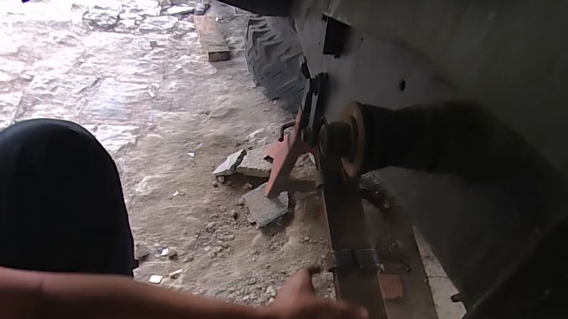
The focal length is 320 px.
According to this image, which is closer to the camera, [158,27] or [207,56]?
[207,56]

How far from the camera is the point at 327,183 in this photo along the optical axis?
52.7 centimetres

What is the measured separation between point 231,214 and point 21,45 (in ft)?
3.740

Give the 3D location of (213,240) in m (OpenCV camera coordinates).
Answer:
(-0.177, 0.202, 0.796)

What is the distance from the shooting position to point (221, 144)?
103.6 centimetres

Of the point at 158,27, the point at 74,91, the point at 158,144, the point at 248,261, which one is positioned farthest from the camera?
the point at 158,27

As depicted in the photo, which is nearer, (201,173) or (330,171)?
(330,171)

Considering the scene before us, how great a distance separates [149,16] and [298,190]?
126.7 centimetres

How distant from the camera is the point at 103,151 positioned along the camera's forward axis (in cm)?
45.1

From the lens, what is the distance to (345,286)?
0.459 meters

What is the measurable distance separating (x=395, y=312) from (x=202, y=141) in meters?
0.723

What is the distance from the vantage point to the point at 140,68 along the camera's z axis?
49.65 inches

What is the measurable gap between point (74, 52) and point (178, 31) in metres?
0.447

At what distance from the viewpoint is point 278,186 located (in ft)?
2.752

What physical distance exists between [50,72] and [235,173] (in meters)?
0.848

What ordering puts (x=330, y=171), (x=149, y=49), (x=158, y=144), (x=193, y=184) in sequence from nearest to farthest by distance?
1. (x=330, y=171)
2. (x=193, y=184)
3. (x=158, y=144)
4. (x=149, y=49)

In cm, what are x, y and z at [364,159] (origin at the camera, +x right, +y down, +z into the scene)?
(4.2, 0.0, 16.9)

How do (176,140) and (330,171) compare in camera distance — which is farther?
(176,140)

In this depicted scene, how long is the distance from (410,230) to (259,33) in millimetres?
769

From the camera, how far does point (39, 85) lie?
111.5 cm

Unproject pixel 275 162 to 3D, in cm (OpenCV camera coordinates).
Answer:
(-2.2, 0.8, 84.4)

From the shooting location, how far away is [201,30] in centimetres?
145.6

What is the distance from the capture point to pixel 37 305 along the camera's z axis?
0.898 feet
